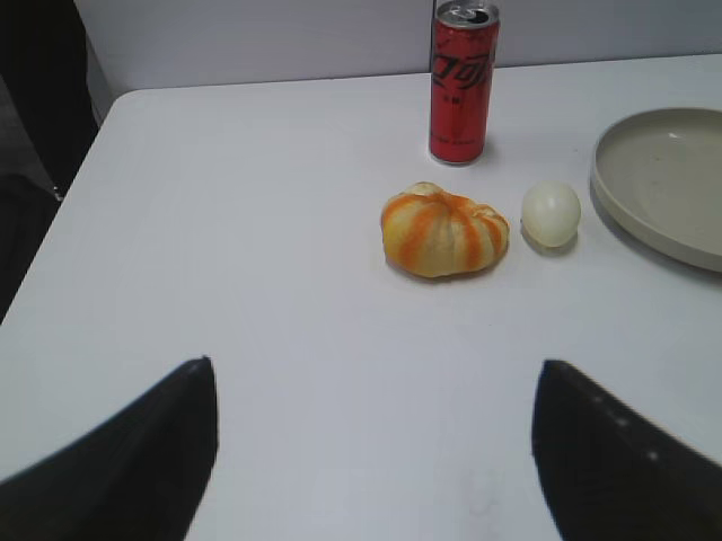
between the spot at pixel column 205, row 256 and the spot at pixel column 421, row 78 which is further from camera the spot at pixel column 421, row 78
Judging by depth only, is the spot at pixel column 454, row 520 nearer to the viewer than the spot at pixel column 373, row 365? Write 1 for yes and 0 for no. 1
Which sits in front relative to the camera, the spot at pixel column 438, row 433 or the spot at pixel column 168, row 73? the spot at pixel column 438, row 433
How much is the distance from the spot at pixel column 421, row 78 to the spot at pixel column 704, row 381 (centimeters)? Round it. ~43 cm
